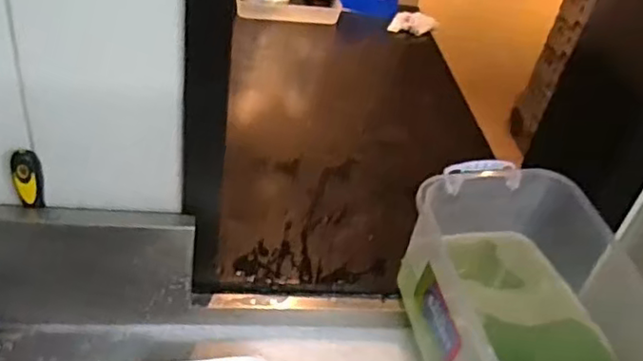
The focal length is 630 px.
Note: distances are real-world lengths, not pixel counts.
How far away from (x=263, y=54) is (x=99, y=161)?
989 millimetres

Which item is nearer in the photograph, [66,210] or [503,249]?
[66,210]

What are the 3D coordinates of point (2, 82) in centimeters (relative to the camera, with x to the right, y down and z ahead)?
(-35.7, -11.0, 67.0)

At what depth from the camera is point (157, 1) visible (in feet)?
2.064

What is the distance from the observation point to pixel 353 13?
1.721 meters

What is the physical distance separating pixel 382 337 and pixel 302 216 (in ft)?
0.784

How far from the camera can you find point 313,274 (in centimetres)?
94.1

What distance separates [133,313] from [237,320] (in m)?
0.148

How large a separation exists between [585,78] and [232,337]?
0.614 m

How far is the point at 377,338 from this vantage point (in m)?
0.927

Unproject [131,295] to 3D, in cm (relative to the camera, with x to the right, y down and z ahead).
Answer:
(-26.4, 16.0, 84.7)

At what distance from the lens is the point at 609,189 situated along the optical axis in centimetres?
87.4

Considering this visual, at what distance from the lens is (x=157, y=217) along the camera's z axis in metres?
0.800

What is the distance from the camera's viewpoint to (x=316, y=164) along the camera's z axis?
115.0 centimetres

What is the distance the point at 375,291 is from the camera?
3.124ft

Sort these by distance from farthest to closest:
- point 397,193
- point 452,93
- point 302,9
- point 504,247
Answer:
point 302,9 > point 452,93 > point 397,193 > point 504,247

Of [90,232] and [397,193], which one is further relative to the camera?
[397,193]

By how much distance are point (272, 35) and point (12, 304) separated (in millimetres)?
1044

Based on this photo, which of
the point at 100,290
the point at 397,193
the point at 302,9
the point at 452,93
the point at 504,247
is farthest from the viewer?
the point at 302,9

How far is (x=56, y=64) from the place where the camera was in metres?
0.665

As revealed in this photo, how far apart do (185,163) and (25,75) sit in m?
0.208

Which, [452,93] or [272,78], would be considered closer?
[452,93]

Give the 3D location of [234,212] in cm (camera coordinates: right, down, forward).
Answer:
(-14.4, 5.2, 100.7)
